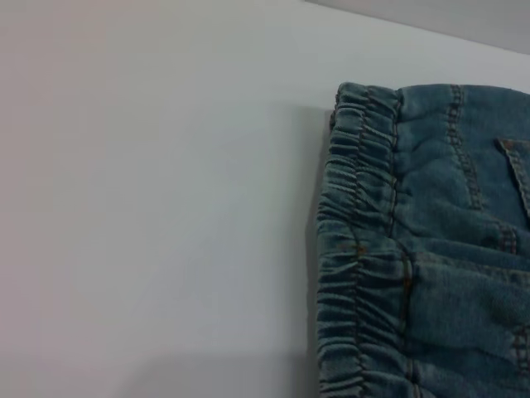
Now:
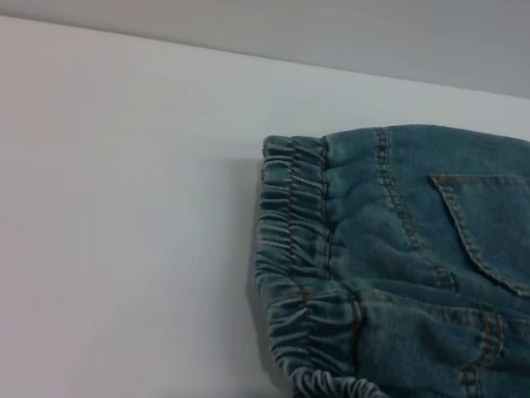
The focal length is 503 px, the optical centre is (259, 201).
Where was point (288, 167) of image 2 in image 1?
[360, 116]
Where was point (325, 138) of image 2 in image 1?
[400, 91]
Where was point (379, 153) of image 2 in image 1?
[451, 111]
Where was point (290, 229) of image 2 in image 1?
[357, 174]
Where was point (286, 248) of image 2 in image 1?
[351, 192]
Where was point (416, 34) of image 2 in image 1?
out of view
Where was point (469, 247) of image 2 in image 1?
[529, 211]
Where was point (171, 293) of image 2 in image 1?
[242, 222]
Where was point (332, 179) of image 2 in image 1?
[402, 133]
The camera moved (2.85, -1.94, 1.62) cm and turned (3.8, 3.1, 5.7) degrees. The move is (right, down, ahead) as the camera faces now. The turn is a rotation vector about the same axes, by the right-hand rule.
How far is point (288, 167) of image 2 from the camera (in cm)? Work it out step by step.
Match in image 1: (360, 116)
Lens distortion: small
Without the rotation = (360, 116) rotated by (-3.8, -3.1, -5.7) degrees = (324, 142)
Disparity in x = 324 − 288 = 36 px
Pixels from centre = 324 − 259 = 65 px
Depth = (focal length × move right − pixels from centre × move ahead) ÷ disparity = (503 × 2.85 − 65 × 1.62) ÷ 36 = (1433.55 − 105.3) ÷ 36 = 1328.25 ÷ 36 = 36.9 cm
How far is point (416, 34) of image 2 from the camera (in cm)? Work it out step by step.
Match in image 1: out of view, so can't triangulate
Estimated depth ≈ 44.1 cm
